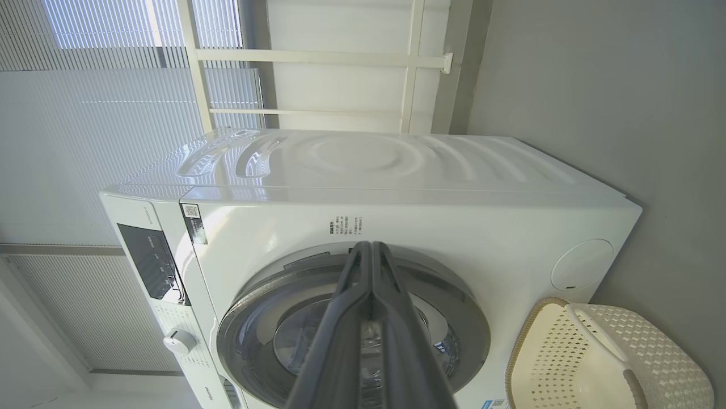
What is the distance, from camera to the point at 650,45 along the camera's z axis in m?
0.38

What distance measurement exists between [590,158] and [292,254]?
0.55 m

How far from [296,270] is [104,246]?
1.56 metres

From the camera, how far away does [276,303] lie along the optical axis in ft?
1.31

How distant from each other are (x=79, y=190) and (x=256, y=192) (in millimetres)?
1413

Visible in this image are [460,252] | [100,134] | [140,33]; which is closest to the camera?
[460,252]

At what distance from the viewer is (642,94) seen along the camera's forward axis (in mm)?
394

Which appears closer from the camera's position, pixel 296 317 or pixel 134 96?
pixel 296 317

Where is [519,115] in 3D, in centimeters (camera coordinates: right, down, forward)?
(39.9, -22.2, 69.3)

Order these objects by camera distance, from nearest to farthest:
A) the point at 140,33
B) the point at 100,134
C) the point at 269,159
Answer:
1. the point at 269,159
2. the point at 140,33
3. the point at 100,134

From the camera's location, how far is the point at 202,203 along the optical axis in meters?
0.36

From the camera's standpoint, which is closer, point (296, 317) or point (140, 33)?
point (296, 317)

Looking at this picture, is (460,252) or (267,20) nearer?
(460,252)

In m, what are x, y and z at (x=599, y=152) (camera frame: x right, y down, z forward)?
(0.414, -0.087, 0.469)

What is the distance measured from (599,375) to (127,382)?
2.54m

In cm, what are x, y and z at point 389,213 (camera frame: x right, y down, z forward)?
(3.6, 1.5, 36.8)

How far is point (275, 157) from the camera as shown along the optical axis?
496mm

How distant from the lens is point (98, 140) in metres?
1.10

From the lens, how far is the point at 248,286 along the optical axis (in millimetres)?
398

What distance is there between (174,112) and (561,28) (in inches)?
49.72

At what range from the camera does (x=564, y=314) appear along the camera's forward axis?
1.452 ft

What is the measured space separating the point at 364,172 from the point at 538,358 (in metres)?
0.47

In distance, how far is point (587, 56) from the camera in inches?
19.32
